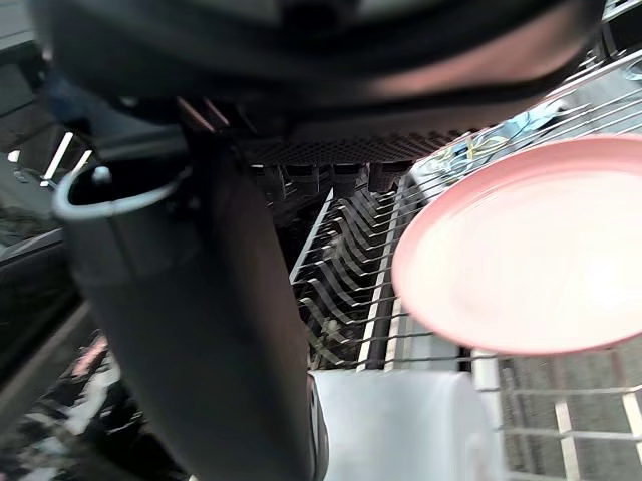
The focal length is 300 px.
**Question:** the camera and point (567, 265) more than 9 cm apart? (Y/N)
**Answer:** Y.

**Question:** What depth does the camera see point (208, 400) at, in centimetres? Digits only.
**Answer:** 6.1

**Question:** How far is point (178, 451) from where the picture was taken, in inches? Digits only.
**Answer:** 2.6

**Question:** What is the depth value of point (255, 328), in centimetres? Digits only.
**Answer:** 6.1

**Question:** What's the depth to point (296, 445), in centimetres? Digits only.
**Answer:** 8.1

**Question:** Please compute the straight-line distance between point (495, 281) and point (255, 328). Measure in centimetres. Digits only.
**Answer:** 22.0

